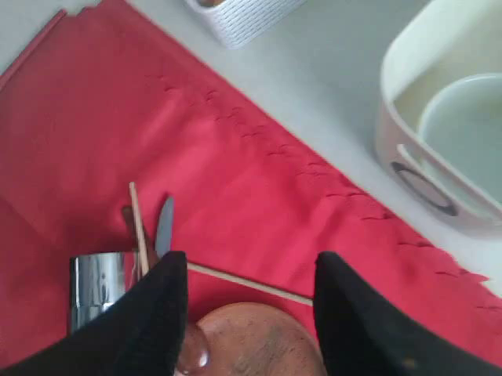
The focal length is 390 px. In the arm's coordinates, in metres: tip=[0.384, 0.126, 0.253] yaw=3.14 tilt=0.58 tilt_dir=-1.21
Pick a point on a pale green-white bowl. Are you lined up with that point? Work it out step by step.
Pale green-white bowl: pixel (467, 141)
Where the gripper would land: (304, 253)
Offset right in the picture ≈ 0.153 m
Offset up in the picture ≈ 0.109 m
Picture right, in the arm's axes = (cos(yaw), sin(yaw)) = (cos(3.14), sin(3.14)) = (-1.000, 0.002)
Picture up, in the arm's axes = (-sin(yaw), cos(yaw)) = (-0.002, -1.000)
Move = offset right × picture right + offset up × picture up = 0.153 × (-1.000, 0.002) + 0.109 × (-0.002, -1.000) = (-0.153, -0.109) m
Goal = tip + move = (0.384, 0.126) + (-0.153, -0.109) = (0.231, 0.017) m
Length of the move = √((-0.153)² + (-0.109)²) = 0.188 m
Lined up (within 0.02 m)? 0.188 ≥ 0.02, so no
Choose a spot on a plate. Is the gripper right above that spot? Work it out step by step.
Plate: pixel (259, 345)
Where the gripper would land: (304, 253)
Offset right in the picture ≈ -0.042 m
Offset up in the picture ≈ -0.082 m
Picture right, in the arm's axes = (cos(yaw), sin(yaw)) = (cos(3.14), sin(3.14)) = (-1.000, 0.002)
Picture up, in the arm's axes = (-sin(yaw), cos(yaw)) = (-0.002, -1.000)
Move = offset right × picture right + offset up × picture up = -0.042 × (-1.000, 0.002) + (-0.082) × (-0.002, -1.000) = (0.042, 0.082) m
Goal = tip + move = (0.384, 0.126) + (0.042, 0.082) = (0.426, 0.208) m
Length of the move = √(0.042² + 0.082²) = 0.092 m
Lined up (within 0.02 m)? 0.092 ≥ 0.02, so no
